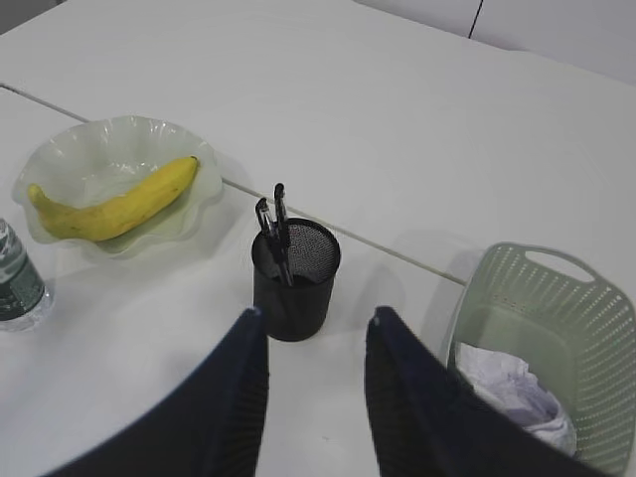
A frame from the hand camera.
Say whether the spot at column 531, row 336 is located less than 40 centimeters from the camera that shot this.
no
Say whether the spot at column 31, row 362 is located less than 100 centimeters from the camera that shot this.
yes
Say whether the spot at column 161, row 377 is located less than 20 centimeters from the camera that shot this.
no
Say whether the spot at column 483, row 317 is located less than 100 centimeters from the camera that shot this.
yes
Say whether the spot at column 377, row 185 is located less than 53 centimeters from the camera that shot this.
no
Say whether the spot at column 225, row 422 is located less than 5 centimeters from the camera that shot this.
no
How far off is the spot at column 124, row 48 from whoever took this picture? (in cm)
83.5 centimeters
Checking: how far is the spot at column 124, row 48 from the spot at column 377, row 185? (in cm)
50.4 centimeters
